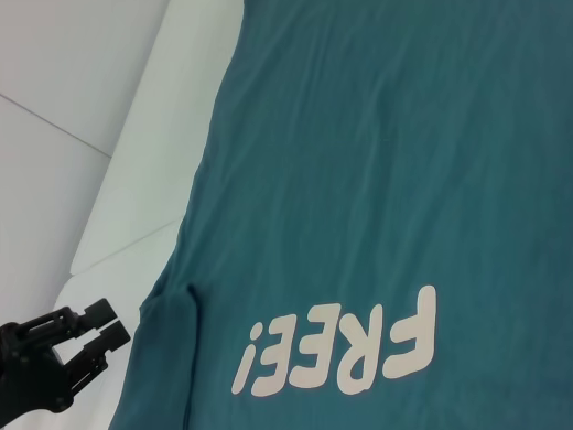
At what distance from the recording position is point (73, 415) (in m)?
0.653

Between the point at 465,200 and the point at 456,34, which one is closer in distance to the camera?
the point at 465,200

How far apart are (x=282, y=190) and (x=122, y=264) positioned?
298mm

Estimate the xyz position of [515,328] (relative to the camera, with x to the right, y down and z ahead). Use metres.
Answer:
(0.100, 0.049, 0.295)

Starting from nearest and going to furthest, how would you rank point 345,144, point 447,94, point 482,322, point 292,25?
point 482,322
point 447,94
point 345,144
point 292,25

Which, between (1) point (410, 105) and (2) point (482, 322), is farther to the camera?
(1) point (410, 105)

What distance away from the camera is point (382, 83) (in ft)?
1.564

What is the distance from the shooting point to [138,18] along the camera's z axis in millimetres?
1079

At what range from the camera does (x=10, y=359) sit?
0.487m

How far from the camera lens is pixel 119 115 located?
102.9cm

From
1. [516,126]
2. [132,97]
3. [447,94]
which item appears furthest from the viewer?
[132,97]

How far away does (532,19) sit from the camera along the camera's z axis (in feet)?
1.252

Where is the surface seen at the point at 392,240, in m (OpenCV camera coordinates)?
(0.061, 0.015, 0.387)

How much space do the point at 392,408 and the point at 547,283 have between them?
0.315ft

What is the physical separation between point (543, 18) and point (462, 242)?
0.136 metres

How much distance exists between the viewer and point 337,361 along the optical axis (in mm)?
377

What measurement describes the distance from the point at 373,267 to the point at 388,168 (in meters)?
0.070

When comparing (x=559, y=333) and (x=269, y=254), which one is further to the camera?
(x=269, y=254)

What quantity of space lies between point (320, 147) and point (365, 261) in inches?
5.29

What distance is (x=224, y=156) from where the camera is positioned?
635 millimetres

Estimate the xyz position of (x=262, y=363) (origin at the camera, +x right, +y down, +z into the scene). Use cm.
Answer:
(-1.5, 9.7, 43.3)

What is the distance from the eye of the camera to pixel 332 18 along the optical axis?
0.594 metres

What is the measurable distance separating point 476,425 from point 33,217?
76.6 cm
